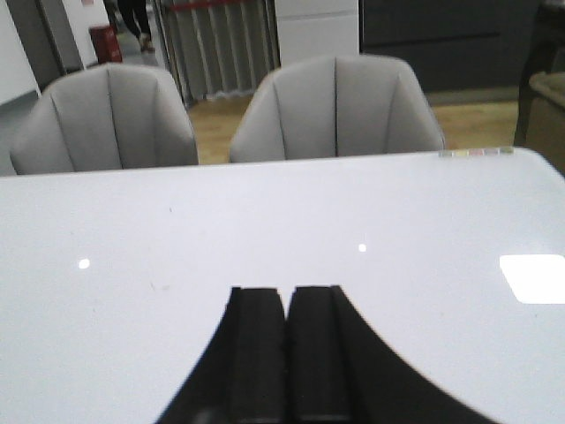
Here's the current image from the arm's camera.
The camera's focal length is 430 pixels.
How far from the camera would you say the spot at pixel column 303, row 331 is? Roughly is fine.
The estimated depth of the spot at pixel column 303, row 331 from the camera is 10 centimeters.
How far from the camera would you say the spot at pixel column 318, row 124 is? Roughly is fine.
The estimated depth of the spot at pixel column 318, row 124 from the camera is 105 centimeters.
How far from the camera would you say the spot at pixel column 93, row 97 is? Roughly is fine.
The estimated depth of the spot at pixel column 93, row 97 from the camera is 120 centimeters.
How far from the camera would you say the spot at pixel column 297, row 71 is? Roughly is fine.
The estimated depth of the spot at pixel column 297, row 71 from the camera is 105 centimeters.
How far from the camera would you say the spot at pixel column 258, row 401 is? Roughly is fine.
The estimated depth of the spot at pixel column 258, row 401 from the camera is 8 centimeters.
